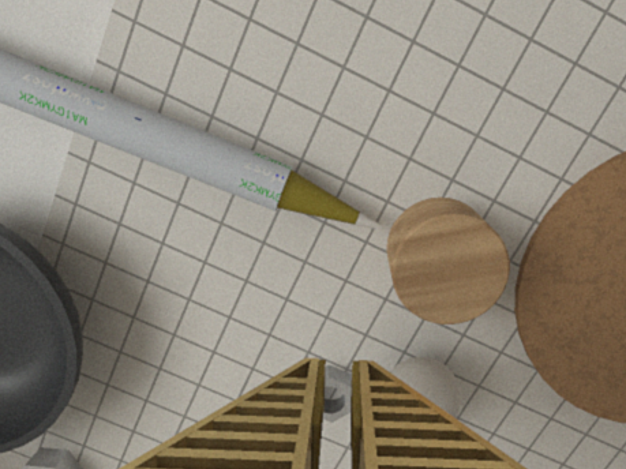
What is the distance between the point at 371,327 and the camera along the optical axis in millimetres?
173

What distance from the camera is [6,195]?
0.17 meters

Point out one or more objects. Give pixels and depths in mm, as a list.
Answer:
- cylinder (446, 261): 139 mm
- nut (343, 401): 177 mm
- marker (107, 117): 146 mm

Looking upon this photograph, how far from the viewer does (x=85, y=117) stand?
147 mm

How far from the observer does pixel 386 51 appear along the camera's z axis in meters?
0.15

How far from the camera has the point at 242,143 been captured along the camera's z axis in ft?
0.52

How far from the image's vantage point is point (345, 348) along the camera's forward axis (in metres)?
0.18

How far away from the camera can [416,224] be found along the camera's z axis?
14.0 centimetres

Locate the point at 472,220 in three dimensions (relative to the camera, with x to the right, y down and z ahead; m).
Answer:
(0.044, -0.004, 0.136)

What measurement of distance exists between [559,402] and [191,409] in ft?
0.44

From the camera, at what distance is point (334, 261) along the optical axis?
0.17 m

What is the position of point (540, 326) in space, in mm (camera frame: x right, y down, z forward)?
(77, 31, 164)
